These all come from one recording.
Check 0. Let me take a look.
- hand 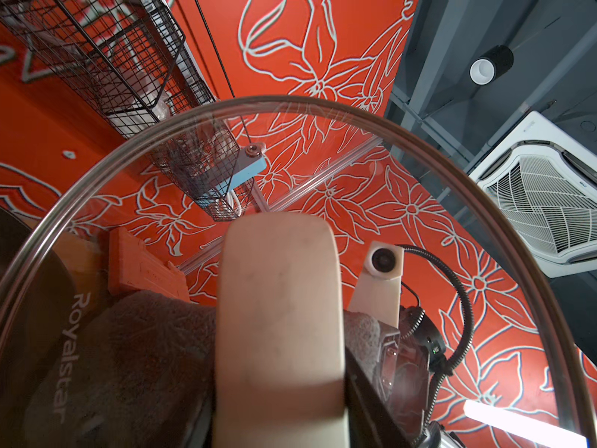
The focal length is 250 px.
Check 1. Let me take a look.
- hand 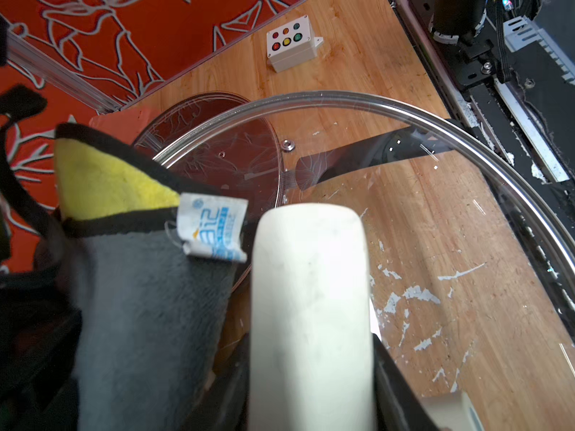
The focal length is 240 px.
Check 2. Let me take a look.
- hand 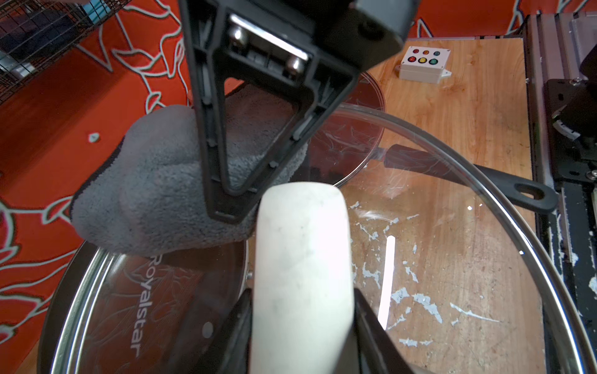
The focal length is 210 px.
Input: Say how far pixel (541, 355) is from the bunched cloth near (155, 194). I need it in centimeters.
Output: Around 38.8cm.
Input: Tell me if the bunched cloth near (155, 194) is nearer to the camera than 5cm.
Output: Nope.
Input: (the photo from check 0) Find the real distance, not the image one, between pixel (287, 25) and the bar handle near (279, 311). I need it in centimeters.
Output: Around 53.0cm.
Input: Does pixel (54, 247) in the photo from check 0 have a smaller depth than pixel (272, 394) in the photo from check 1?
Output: Nope.
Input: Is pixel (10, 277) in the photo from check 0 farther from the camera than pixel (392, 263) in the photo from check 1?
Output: Nope.
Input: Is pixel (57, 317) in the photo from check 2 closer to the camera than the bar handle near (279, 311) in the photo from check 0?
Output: Nope.
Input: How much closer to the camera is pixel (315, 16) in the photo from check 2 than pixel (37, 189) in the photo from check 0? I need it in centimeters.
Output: 34.8cm.
